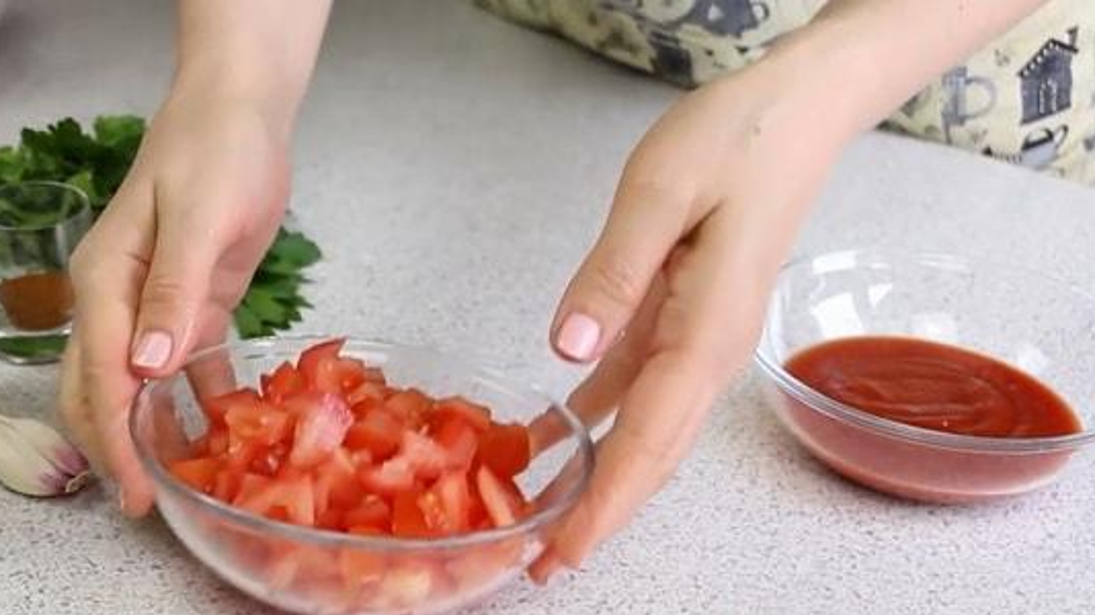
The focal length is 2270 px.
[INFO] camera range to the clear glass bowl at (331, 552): 61.3 cm
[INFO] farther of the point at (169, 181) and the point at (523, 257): the point at (523, 257)
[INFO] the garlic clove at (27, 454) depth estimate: 70.1 cm
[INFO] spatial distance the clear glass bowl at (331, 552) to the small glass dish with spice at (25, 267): 20.4 cm
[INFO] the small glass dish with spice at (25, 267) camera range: 76.6 cm
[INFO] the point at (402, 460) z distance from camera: 63.4 cm
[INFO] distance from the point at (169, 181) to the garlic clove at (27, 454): 9.5 cm
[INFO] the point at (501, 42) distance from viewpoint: 108.4 cm
